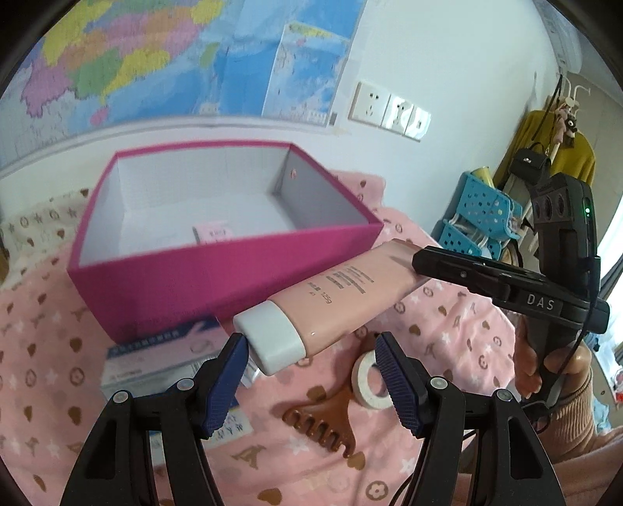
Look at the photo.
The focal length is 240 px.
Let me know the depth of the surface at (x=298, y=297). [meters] 0.14 m
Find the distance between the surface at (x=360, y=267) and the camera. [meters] 0.17 m
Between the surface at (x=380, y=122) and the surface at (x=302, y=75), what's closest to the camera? The surface at (x=302, y=75)
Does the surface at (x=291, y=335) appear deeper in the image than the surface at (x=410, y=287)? No
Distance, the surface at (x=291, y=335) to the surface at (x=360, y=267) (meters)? 0.07 m
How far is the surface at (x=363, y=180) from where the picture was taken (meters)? 0.51 m
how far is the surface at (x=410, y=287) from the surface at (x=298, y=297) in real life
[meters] 0.09 m
